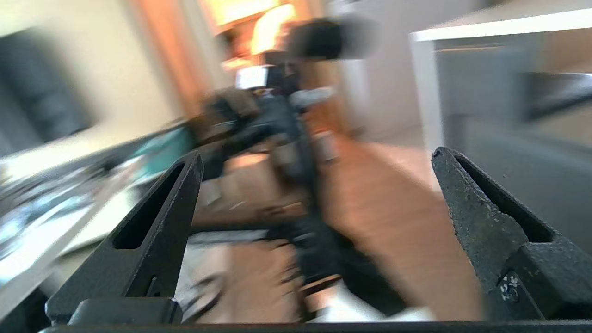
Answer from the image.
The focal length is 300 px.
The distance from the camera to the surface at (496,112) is 0.91 m.
